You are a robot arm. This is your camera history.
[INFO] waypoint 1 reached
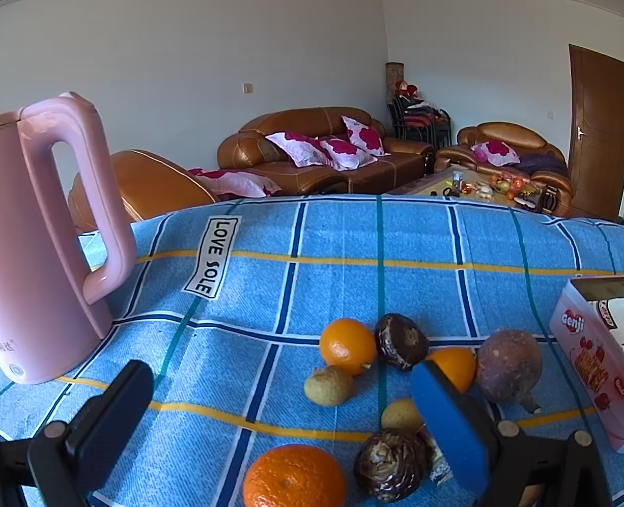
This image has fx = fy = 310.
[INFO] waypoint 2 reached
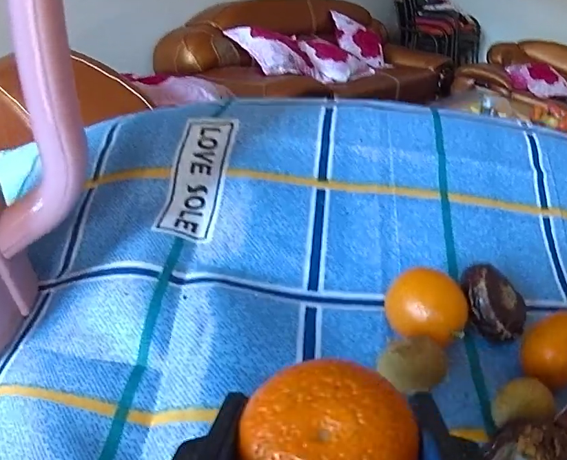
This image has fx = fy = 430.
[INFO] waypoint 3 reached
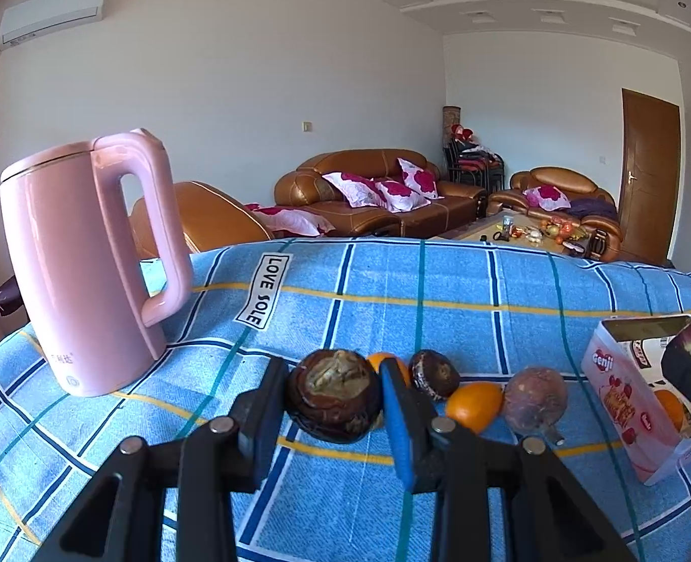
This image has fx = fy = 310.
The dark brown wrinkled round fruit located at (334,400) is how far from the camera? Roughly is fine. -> 96 mm
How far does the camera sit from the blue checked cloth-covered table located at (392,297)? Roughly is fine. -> 293 mm
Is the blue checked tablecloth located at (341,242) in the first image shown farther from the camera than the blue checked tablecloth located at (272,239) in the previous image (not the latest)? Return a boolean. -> true
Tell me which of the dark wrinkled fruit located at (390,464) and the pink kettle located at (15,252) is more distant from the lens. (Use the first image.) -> the pink kettle
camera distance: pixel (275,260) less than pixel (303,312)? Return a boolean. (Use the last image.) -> false
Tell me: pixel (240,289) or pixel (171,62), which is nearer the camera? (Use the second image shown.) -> pixel (240,289)
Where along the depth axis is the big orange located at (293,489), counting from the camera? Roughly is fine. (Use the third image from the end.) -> 99 mm
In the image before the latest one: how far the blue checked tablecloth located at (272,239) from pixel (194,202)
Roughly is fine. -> 58 mm
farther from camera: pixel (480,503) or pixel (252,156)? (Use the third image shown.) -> pixel (252,156)
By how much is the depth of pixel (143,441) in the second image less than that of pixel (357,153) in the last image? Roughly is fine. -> 2530 mm
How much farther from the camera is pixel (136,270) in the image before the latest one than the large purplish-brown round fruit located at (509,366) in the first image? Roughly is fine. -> 64 mm
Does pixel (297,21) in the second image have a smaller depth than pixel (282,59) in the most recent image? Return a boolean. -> false
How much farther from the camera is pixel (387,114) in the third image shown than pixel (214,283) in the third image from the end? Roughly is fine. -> 2771 mm
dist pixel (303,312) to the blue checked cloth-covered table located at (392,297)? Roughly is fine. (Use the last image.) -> 87 mm
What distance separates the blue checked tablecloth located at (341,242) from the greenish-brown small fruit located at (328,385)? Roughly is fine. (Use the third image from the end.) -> 150 mm
